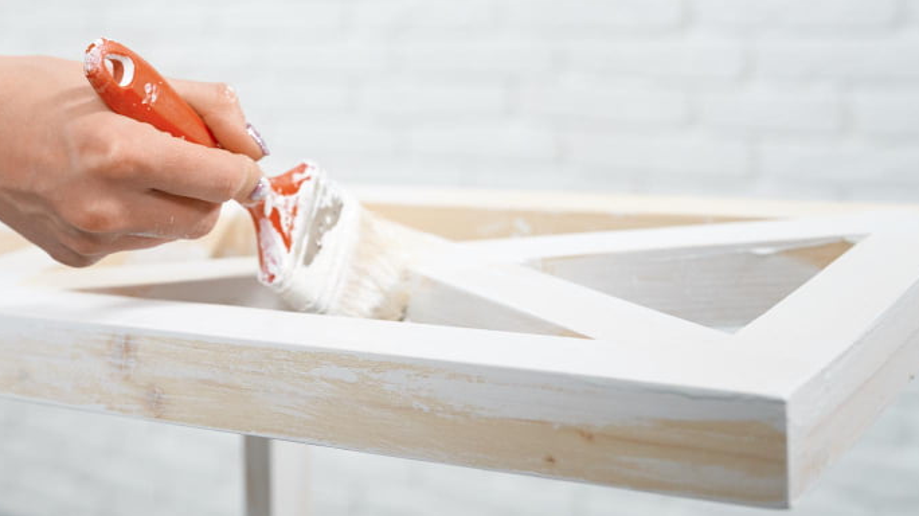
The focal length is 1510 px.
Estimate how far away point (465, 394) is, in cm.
61.9
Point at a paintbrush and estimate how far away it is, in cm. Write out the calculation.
Position in the image: (286, 206)
Edges: (88, 50), (405, 308)
Apparent span = √((405 − 88)² + (308 − 50)²) = 409 px
True span ≈ 21.0 cm
Distance from the camera = focal length × true span ÷ apparent span = 1510 × 21.0 ÷ 409 = 77.5 cm
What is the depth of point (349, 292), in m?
0.783
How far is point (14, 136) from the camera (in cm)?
73.0
